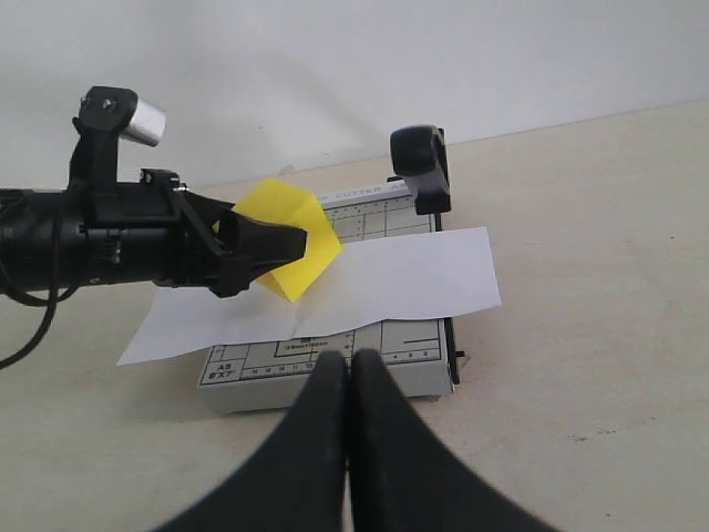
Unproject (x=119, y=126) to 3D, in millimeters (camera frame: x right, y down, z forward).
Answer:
(-127, -60, 305)

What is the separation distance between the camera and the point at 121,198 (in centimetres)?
31.7

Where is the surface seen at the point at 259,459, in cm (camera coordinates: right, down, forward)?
(-1.2, 3.1, 7.6)

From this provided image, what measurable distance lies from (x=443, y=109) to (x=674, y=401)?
393 millimetres

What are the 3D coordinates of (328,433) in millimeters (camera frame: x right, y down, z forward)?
(-3, 30, 83)

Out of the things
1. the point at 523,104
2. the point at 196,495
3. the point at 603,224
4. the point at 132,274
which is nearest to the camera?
the point at 132,274

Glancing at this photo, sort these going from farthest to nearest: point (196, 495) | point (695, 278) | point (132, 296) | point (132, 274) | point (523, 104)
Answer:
point (523, 104), point (132, 296), point (695, 278), point (196, 495), point (132, 274)

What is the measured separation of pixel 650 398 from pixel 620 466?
0.052 m

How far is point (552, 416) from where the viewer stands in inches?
13.65

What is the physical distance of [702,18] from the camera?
540 millimetres

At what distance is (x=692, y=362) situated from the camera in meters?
0.352

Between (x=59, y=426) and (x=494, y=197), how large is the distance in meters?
0.436

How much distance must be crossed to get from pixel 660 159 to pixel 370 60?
30.7cm

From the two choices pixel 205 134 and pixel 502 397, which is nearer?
pixel 502 397

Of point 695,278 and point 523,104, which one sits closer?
point 695,278

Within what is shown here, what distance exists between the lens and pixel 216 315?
448 millimetres

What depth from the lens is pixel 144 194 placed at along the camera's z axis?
331 mm

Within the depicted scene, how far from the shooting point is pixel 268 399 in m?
0.390

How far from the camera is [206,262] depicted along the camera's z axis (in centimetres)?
32.3

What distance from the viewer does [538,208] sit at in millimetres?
514

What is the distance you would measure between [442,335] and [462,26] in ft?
1.148

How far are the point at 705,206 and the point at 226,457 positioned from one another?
429 mm

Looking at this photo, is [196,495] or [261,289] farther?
[261,289]
